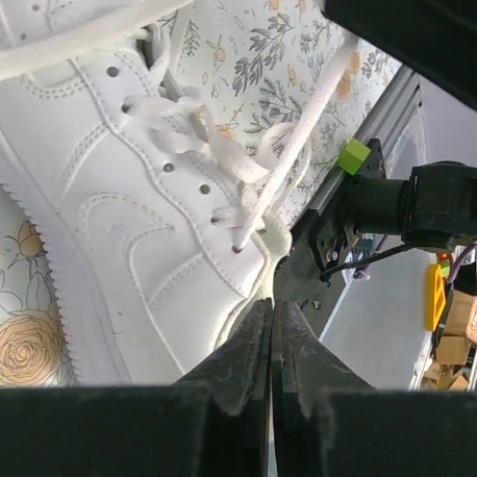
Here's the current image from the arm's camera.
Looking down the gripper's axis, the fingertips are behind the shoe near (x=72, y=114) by 6.6 cm.
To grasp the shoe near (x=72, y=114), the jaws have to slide left.
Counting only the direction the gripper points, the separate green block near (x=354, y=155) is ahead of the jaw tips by 32.1 cm.
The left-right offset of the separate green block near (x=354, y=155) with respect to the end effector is 7.9 cm right.
